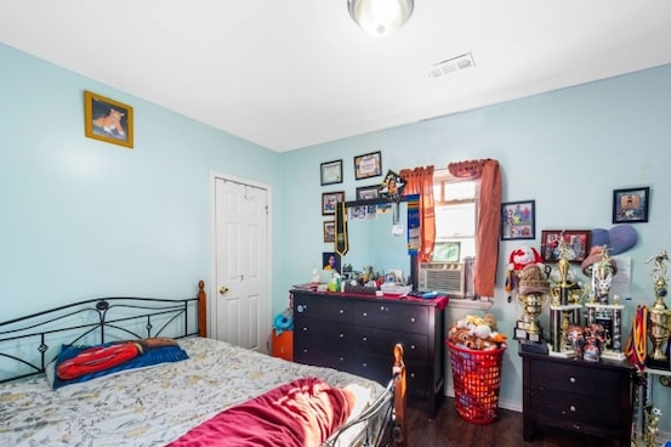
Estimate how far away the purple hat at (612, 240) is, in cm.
219.3
